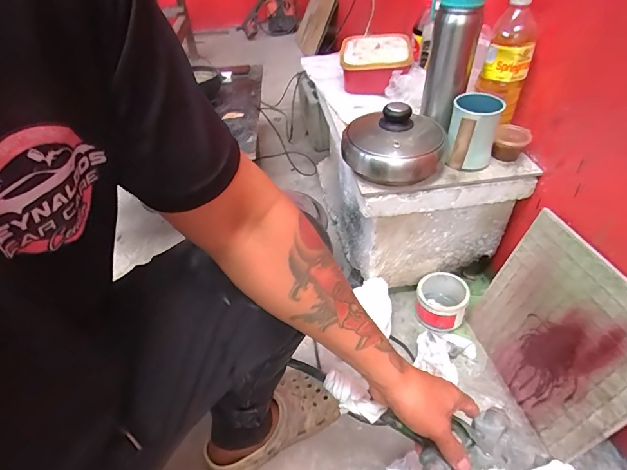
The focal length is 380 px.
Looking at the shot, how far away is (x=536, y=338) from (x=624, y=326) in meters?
0.15

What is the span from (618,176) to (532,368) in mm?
343

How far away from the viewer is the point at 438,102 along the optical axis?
0.69 metres

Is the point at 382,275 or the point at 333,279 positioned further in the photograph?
the point at 382,275

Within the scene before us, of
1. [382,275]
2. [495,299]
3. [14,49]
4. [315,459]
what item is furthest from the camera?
[382,275]

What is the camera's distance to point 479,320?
793 millimetres

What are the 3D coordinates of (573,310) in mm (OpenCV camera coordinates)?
(409, 119, 596)

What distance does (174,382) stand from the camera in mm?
359

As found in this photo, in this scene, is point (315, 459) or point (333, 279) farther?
point (315, 459)

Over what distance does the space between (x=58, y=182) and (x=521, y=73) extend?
2.314 ft

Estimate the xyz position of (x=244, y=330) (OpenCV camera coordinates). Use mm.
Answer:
(-72, 100, 397)

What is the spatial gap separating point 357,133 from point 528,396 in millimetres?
555

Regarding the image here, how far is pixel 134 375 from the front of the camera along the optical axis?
0.34 m

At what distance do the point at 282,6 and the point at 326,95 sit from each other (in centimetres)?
194.3

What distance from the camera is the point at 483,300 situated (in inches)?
30.56

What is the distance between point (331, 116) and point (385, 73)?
146 millimetres

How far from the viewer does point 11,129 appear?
182 millimetres

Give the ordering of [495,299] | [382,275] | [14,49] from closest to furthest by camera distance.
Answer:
[14,49], [495,299], [382,275]

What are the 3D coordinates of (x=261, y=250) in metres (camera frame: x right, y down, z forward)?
(-0.044, 0.013, 0.319)

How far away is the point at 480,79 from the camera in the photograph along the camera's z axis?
26.50 inches

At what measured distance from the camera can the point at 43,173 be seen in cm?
20.2

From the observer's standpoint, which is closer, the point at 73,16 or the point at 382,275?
the point at 73,16

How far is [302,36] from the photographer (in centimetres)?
236.4
